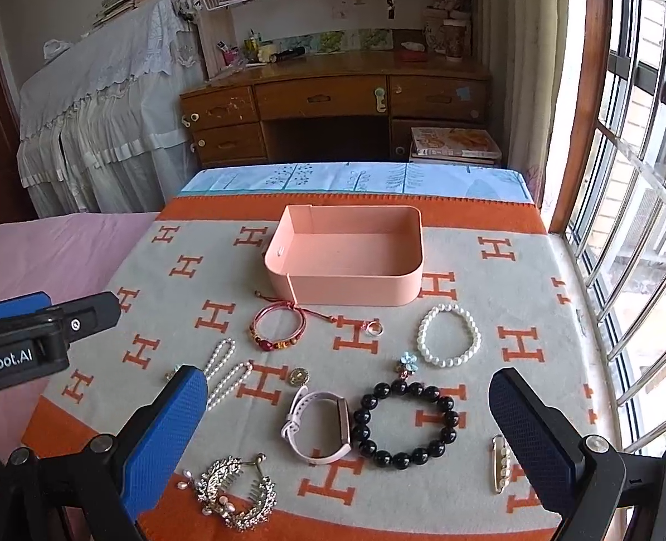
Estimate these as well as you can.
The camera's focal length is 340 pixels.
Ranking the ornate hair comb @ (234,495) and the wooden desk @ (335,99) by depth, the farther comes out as the wooden desk.
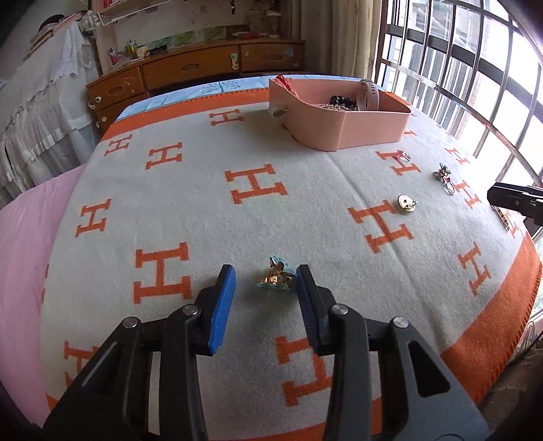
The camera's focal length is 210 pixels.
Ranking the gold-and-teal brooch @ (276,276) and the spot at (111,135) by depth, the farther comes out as the spot at (111,135).
